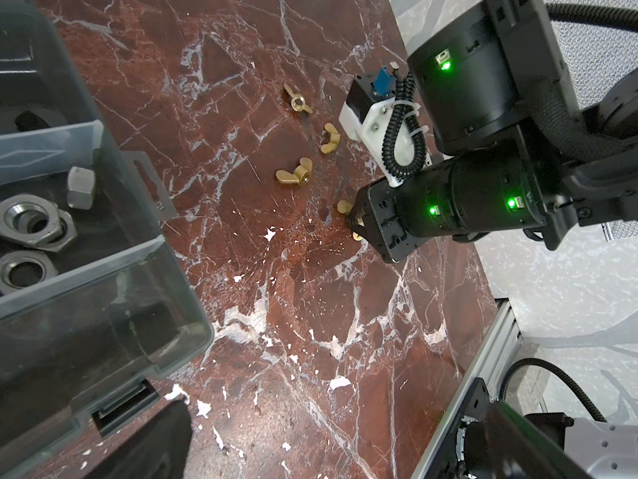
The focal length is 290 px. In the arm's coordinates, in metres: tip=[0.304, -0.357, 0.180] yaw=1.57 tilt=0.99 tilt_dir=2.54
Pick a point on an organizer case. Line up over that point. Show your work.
Organizer case: pixel (106, 308)
Going straight down, the gripper lands at: (189, 381)
Offset right in the picture ~ -0.056 m
Offset up in the picture ~ 0.045 m
Picture right, in the arm's axes = (cos(yaw), sin(yaw)) = (cos(1.57), sin(1.57)) = (0.001, 1.000)
Picture up, in the arm's axes = (-sin(yaw), cos(yaw)) = (-1.000, 0.001)
Move = offset right * picture right + offset up * picture up = -0.056 * (0.001, 1.000) + 0.045 * (-1.000, 0.001) = (-0.045, -0.056) m
Goal = tip + move = (0.304, -0.357) + (-0.045, -0.056) = (0.259, -0.413) m
Distance to move = sqrt((-0.045)**2 + (-0.056)**2) = 0.072 m
Lined up before the move (within 0.02 m)? 0.072 >= 0.02, so no
